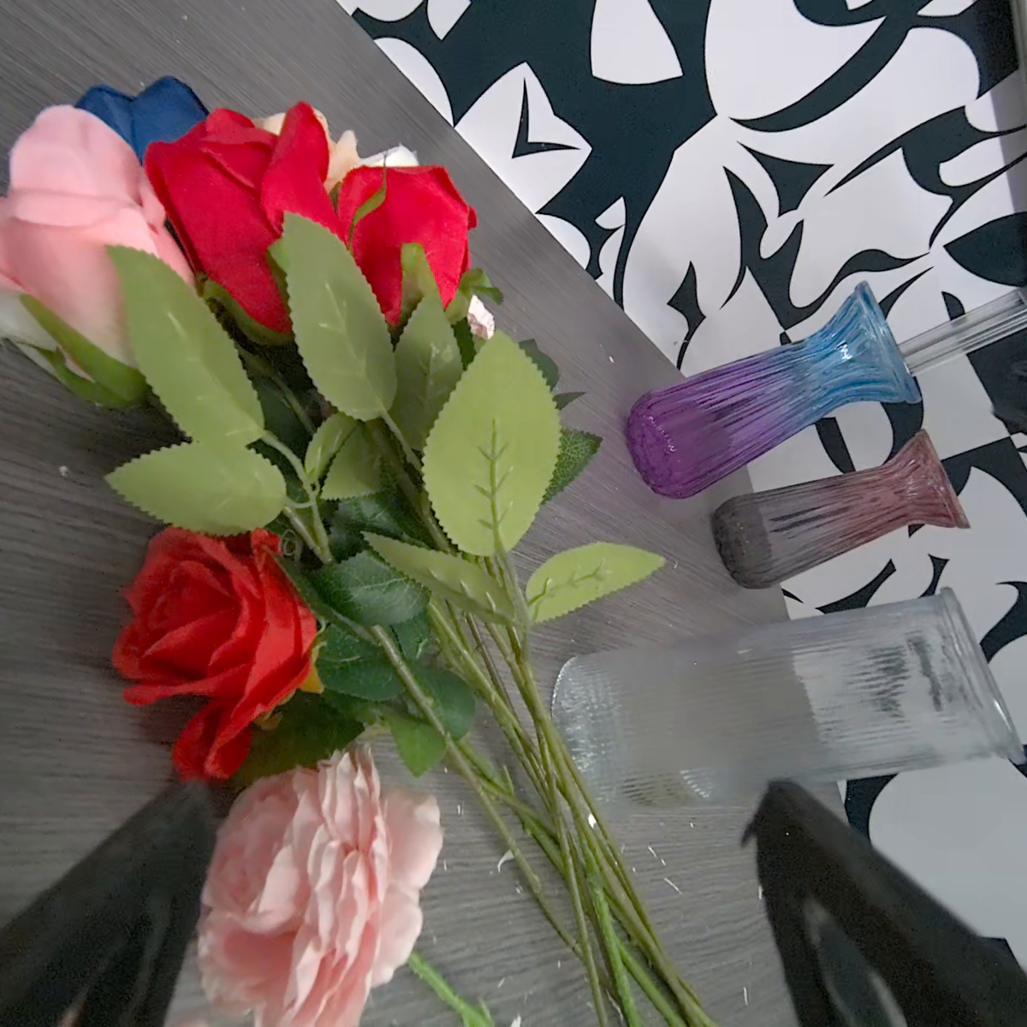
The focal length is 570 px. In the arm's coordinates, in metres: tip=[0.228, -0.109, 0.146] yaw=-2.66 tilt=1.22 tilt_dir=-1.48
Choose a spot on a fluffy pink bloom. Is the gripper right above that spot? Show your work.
Fluffy pink bloom: at (80, 204)
Spot straight below the gripper: (144, 860)
Offset right in the picture ≈ -0.084 m
Offset up in the picture ≈ 0.116 m
Picture right, in the arm's axes = (cos(yaw), sin(yaw)) = (cos(-2.66), sin(-2.66)) = (-0.886, -0.463)
Picture up, in the arm's axes = (-sin(yaw), cos(yaw)) = (0.463, -0.886)
Move = offset right · picture right + offset up · picture up = -0.084 · (-0.886, -0.463) + 0.116 · (0.463, -0.886) = (0.128, -0.064) m
Target = tip + move = (0.228, -0.109) + (0.128, -0.064) = (0.356, -0.173) m
Length of the move = √(0.128² + (-0.064)²) = 0.143 m
Lined up (within 0.02 m)? 0.143 ≥ 0.02, so no
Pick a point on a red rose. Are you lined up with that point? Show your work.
Red rose: at (217, 636)
Spot straight below the gripper: (144, 860)
Offset right in the picture ≈ -0.013 m, after correcting for the viewing angle (in raw pixels, the point is right of the landing spot)
Offset up in the picture ≈ 0.050 m
Picture right, in the arm's axes = (cos(yaw), sin(yaw)) = (cos(-2.66), sin(-2.66)) = (-0.886, -0.463)
Picture up, in the arm's axes = (-sin(yaw), cos(yaw)) = (0.463, -0.886)
Move = offset right · picture right + offset up · picture up = -0.013 · (-0.886, -0.463) + 0.050 · (0.463, -0.886) = (0.035, -0.038) m
Target = tip + move = (0.228, -0.109) + (0.035, -0.038) = (0.263, -0.147) m
Length of the move = √(0.035² + (-0.038)²) = 0.052 m
Lined up (within 0.02 m)? 0.052 ≥ 0.02, so no
